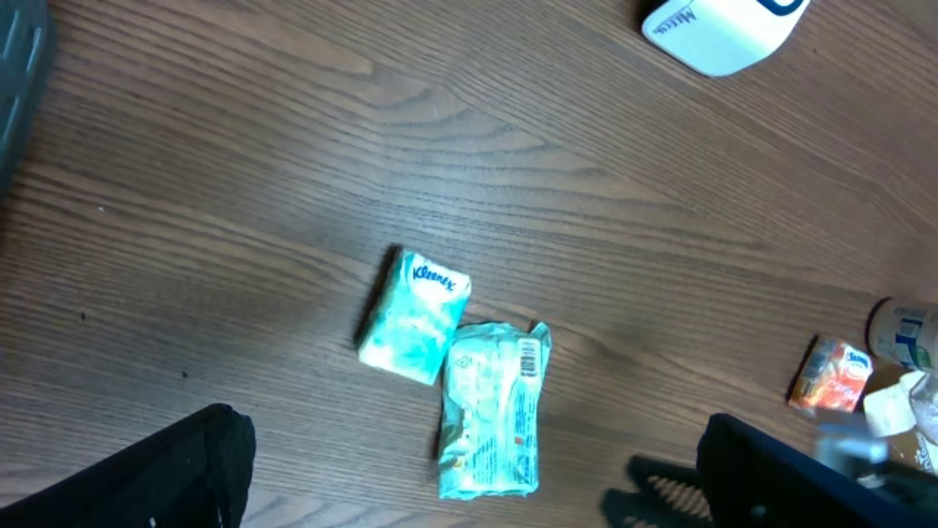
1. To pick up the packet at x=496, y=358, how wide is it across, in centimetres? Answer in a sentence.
To grasp the packet at x=496, y=358, the gripper must open about 6.3 cm.
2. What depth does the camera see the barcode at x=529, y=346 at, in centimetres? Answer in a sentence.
The camera is separated from the barcode at x=529, y=346 by 33.1 cm.
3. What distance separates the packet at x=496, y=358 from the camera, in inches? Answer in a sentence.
Relative to the camera, the packet at x=496, y=358 sits at a depth of 12.7 in.
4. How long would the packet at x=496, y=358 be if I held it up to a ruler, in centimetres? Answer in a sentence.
The actual length of the packet at x=496, y=358 is close to 11.5 cm.
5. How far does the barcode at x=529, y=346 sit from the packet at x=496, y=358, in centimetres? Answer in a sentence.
The packet at x=496, y=358 and the barcode at x=529, y=346 sit about 2.6 cm from each other.
